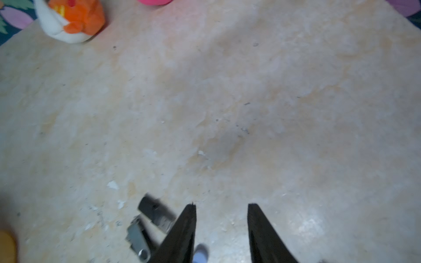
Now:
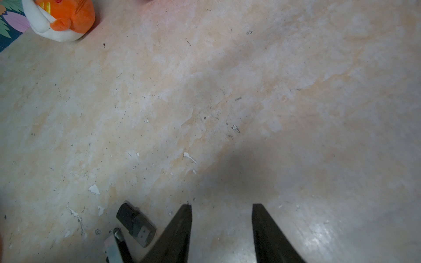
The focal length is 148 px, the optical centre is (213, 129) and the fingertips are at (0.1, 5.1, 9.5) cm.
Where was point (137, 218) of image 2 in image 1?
[157, 210]
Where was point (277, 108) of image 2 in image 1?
[281, 112]
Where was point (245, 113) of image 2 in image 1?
[253, 116]
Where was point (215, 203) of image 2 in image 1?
[228, 193]
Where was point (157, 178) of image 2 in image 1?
[174, 173]
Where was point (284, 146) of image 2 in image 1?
[287, 145]
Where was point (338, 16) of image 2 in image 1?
[331, 35]
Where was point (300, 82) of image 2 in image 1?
[300, 91]
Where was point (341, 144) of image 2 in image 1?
[332, 143]
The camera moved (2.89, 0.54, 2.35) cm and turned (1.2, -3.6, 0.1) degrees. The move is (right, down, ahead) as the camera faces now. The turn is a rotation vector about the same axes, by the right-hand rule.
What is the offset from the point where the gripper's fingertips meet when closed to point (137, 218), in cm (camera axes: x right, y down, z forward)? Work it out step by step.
Same point in image 1: (157, 210)
Lens distortion: small
With the camera's turn undone = (157, 210) rotated by (-1.2, 3.6, -0.1) degrees = (167, 212)
Parallax in x = 167 - 137 = 30 px
Pixels from centre = 167 - 213 = -46 px
Depth = (focal length * move right - pixels from centre * move ahead) / parallax = (148 * 2.89 - (-46) * 2.35) / 30 = (427.72 - (-108.1)) / 30 = 535.82 / 30 = 17.9 cm
Right of the camera ~ -9.3 cm
Down from the camera ~ 10.2 cm
From the fingertips = (right, down, depth) - fingertips = (-9.3, 10.2, 17.9) - (0.1, 5.1, 9.5) = (-9.4, 5.1, 8.4) cm
Would the fingertips close on that exact spot? no
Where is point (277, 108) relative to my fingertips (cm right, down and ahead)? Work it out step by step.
Same point in image 1: (281, 112)
Lens distortion: small
With the camera's turn undone = (281, 112) rotated by (-1.2, 3.6, -0.1) degrees = (292, 115)
Parallax in x = 292 - 277 = 15 px
Pixels from centre = 292 - 213 = 79 px
Depth = (focal length * move right - pixels from centre * move ahead) / parallax = (148 * 2.89 - 79 * 2.35) / 15 = (427.72 - 185.65) / 15 = 242.07 / 15 = 16.1 cm
Right of the camera ~ 7.0 cm
Down from the camera ~ -2.1 cm
From the fingertips = (right, down, depth) - fingertips = (7.0, -2.1, 16.1) - (0.1, 5.1, 9.5) = (6.9, -7.2, 6.6) cm
Would the fingertips close on that exact spot? no
